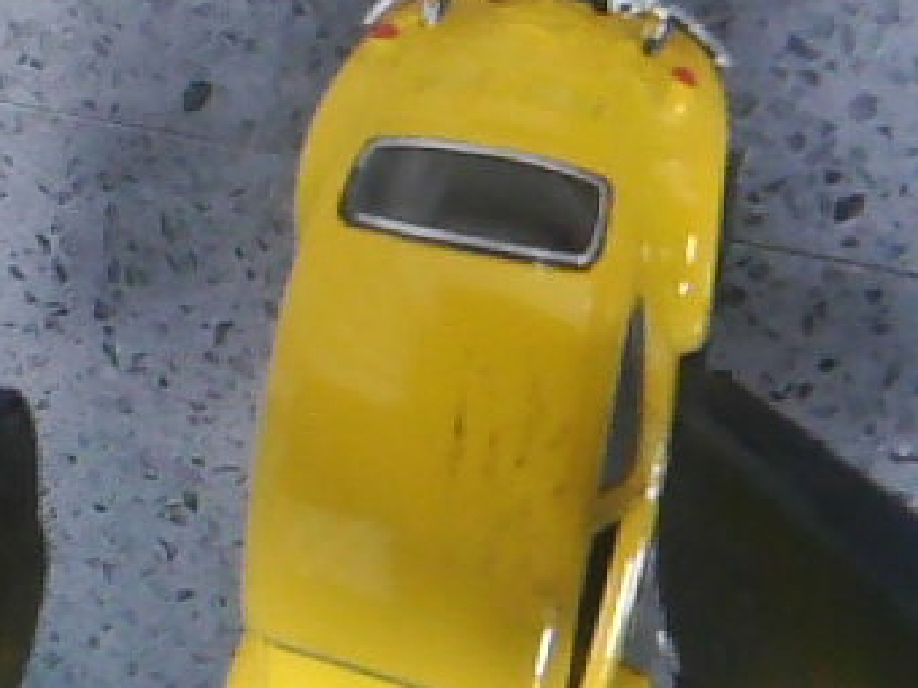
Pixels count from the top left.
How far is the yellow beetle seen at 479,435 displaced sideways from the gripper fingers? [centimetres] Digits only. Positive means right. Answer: 1.3
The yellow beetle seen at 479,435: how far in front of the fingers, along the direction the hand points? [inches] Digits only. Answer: 0.3
